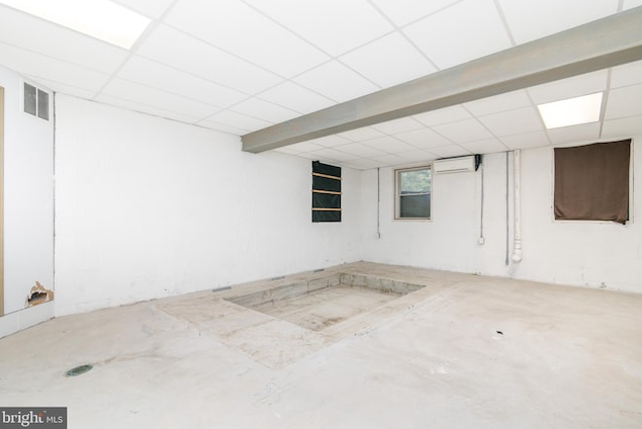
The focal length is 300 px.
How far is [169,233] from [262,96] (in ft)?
7.87

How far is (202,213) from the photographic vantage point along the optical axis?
4621 mm

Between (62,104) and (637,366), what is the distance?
608cm

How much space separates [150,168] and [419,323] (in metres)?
3.98

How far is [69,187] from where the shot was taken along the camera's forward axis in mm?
3428

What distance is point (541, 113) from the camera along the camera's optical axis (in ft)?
12.1

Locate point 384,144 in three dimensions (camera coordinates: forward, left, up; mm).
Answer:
(5223, -1123, 1240)

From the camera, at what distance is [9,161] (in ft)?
9.39

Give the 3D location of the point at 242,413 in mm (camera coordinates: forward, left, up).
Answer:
(1768, 471, -1185)

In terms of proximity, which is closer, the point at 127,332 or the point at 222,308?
the point at 127,332

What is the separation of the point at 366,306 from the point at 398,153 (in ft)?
9.83

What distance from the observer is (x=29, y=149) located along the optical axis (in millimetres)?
3040

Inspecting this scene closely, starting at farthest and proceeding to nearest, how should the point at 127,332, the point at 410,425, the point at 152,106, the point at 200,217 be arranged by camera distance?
1. the point at 200,217
2. the point at 152,106
3. the point at 127,332
4. the point at 410,425

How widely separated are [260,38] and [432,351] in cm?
297

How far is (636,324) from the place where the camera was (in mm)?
3253

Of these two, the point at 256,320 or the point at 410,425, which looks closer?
the point at 410,425

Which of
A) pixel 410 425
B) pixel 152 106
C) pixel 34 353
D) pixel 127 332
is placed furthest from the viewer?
pixel 152 106

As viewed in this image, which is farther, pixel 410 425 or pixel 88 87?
pixel 88 87

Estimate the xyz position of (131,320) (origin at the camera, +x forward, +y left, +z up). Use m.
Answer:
(3.29, 2.10, -1.17)

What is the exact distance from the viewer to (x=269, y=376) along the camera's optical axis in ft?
7.05

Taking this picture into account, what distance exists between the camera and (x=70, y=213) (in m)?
3.44

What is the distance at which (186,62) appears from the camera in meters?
2.64

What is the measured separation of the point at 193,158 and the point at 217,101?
1.29m
